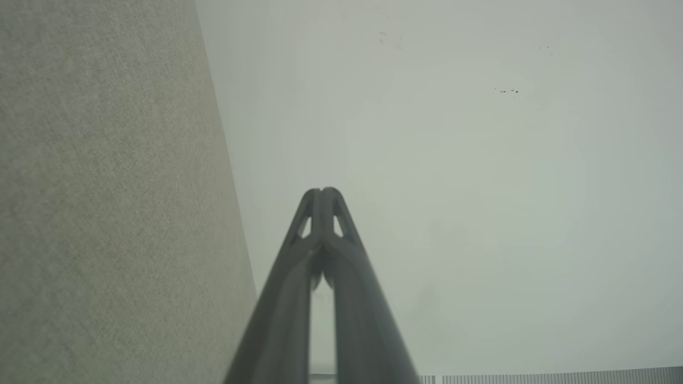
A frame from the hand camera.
Prompt: What's the distance from my viewpoint to point (270, 118)?
A: 24 inches
B: 14 inches
Response: A

Prompt: What's the distance from my viewpoint to point (166, 12)?
A: 10 inches
B: 15 inches
Response: A

Prompt: What's the distance from my viewpoint to point (446, 217)?
A: 52 inches
B: 18 inches
C: 30 inches
Response: C

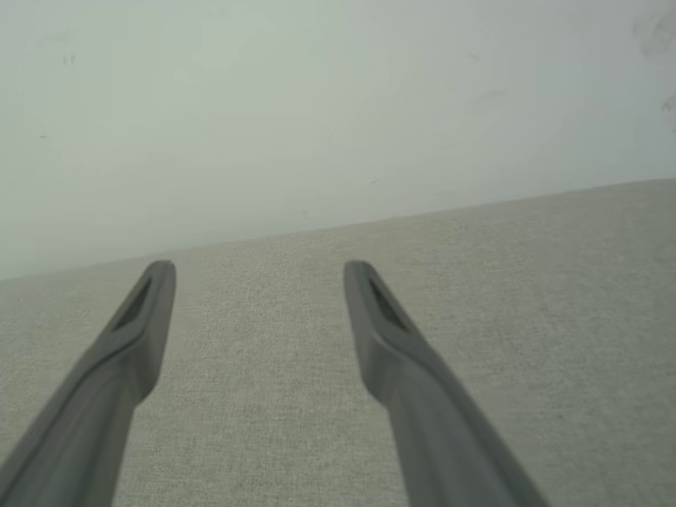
Prompt: What's the distance from my viewpoint to point (212, 290)?
A: 6 inches
B: 10 inches
C: 16 inches
D: 4 inches
Response: C

Prompt: What's the distance from my viewpoint to point (255, 190)?
A: 41 inches
B: 25 inches
Response: B

Prompt: What's the distance from my viewpoint to point (38, 316)?
A: 45 inches
B: 28 inches
C: 10 inches
D: 17 inches
Response: D

